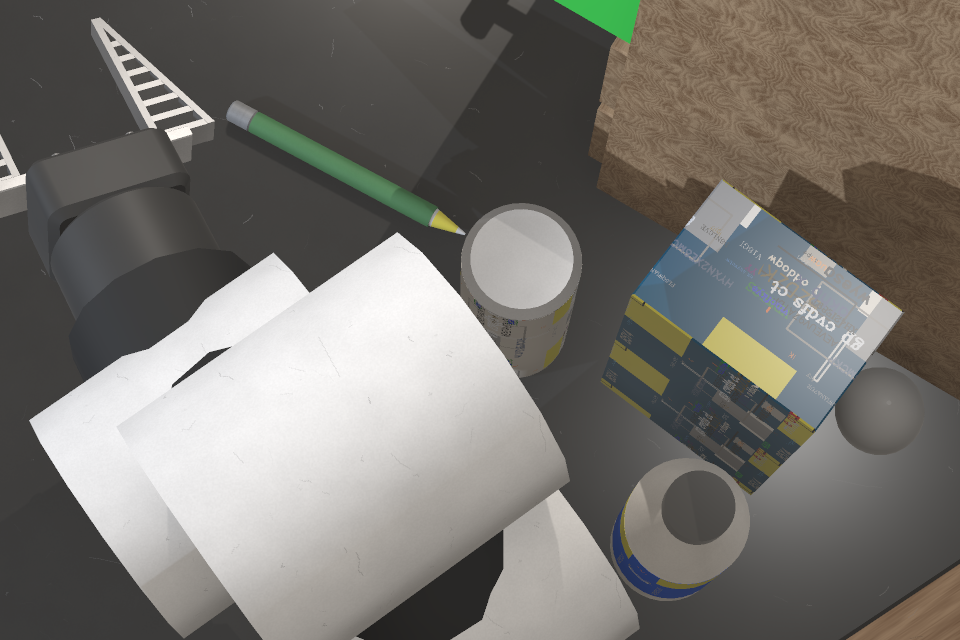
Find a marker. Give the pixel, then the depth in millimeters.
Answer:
(339, 167), 1003 millimeters

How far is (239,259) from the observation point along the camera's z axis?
0.84 metres

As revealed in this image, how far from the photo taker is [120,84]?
917 millimetres

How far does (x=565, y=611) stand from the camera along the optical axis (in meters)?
0.75

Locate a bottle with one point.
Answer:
(679, 529)

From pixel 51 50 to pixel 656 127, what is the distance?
335 mm

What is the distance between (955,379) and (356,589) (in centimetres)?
40.8

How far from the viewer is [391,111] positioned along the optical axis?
1.02m

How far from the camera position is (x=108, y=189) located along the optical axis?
2.782ft

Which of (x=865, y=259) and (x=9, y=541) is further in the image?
(x=9, y=541)

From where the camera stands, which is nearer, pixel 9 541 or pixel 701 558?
pixel 701 558

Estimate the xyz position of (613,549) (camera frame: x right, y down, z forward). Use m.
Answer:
(0.064, 0.110, 0.954)

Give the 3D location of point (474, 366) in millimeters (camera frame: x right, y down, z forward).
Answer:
(-2, 15, 661)

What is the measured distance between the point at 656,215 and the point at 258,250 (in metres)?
0.20

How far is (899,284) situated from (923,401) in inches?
4.65

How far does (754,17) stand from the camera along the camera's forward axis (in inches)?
28.68

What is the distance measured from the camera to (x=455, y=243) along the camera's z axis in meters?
1.01

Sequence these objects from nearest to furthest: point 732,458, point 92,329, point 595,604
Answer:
point 595,604 → point 92,329 → point 732,458

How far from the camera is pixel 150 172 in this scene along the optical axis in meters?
0.86
